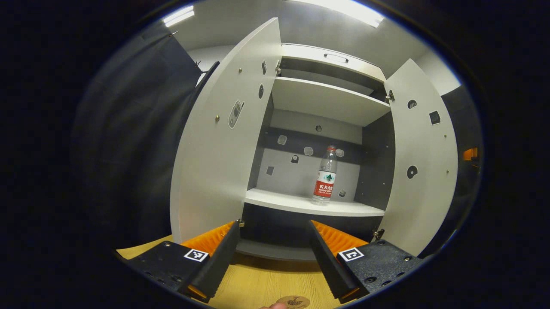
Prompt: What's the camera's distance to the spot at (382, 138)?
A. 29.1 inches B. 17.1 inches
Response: B. 17.1 inches

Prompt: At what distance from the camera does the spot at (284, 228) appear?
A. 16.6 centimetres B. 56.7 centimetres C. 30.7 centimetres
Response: B. 56.7 centimetres

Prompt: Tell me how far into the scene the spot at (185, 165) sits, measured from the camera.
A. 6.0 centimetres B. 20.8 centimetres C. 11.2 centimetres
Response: C. 11.2 centimetres

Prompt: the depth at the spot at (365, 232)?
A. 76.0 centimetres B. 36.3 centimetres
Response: B. 36.3 centimetres

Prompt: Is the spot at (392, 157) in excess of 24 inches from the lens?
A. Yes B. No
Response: B. No

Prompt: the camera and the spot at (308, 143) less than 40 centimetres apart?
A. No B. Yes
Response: A. No

